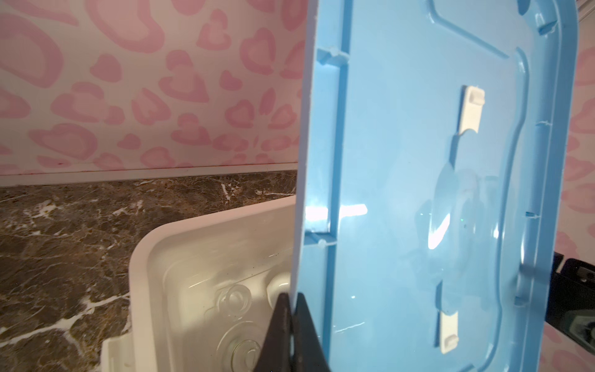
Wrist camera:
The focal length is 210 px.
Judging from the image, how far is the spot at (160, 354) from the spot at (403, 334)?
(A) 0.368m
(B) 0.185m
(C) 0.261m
B
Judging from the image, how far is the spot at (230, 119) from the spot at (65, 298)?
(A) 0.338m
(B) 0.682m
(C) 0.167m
A
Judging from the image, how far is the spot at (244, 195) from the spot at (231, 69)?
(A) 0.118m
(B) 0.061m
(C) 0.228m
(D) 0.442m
C
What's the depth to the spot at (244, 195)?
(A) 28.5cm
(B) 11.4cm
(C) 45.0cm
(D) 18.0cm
C
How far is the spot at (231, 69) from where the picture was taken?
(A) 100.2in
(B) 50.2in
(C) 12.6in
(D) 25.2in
C
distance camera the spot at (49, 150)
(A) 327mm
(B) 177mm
A
